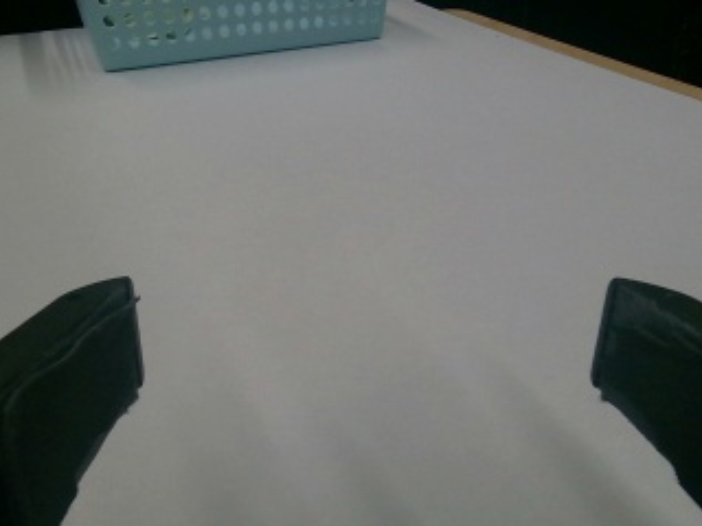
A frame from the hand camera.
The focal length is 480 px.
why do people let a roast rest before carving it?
resting helps the meat hold onto its juices when it's cut.

0.1 m — is point column 27, row 172 closer than that to the camera?
no

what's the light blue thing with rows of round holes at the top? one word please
basket

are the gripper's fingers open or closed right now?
they're open, with a wide gap between them.

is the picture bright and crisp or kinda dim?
it's kinda dim and a bit soft, with some grain.

For the log: distance between point column 661, row 132 and the basket at column 238, row 29 (meters)?
0.341 m

Is point column 200, row 389 nearer the camera than the basket at column 238, row 29, or is it the reverse?
point column 200, row 389

